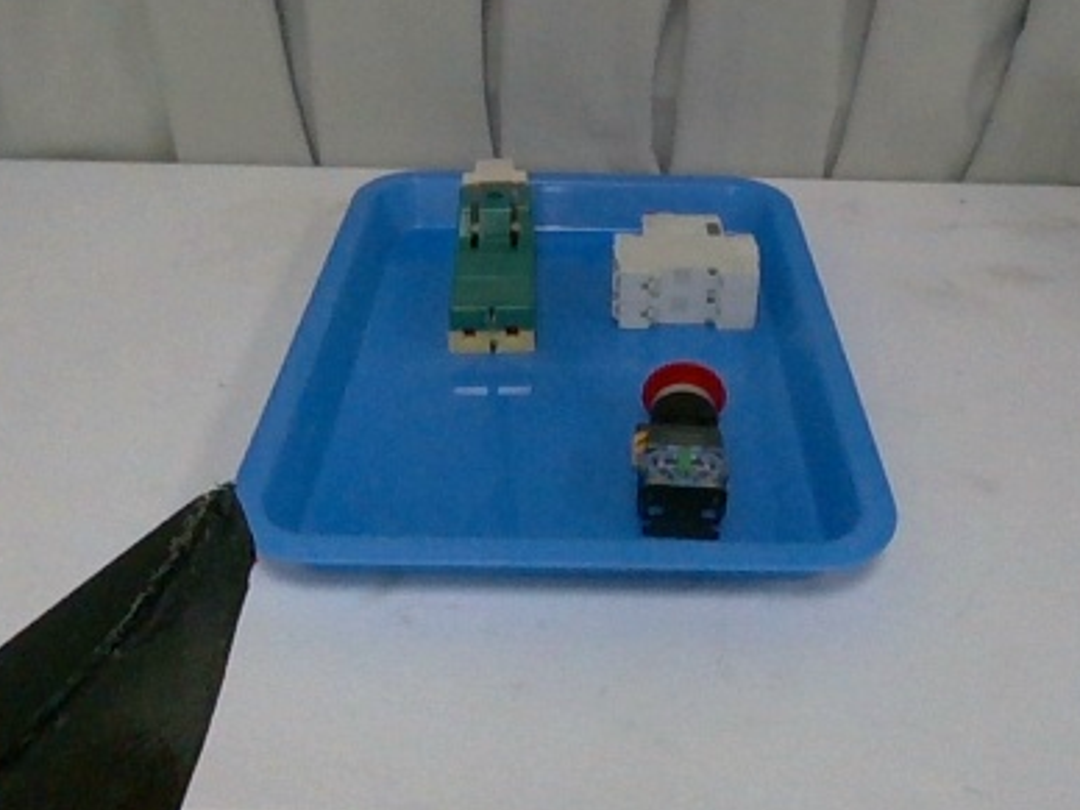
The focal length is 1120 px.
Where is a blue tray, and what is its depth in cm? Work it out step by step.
Position in the image: (399, 455)
Edges: (281, 369), (849, 378)
Size in pixels = √((849 − 281)² + (378 − 369)²) = 568 px
Actual size ≈ 25.9 cm
Distance from the camera = focal length × actual size / size in pixels = 1120 × 25.9 / 568 = 51.1 cm
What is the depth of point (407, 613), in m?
0.435
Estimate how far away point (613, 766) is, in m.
0.375
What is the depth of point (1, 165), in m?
0.761
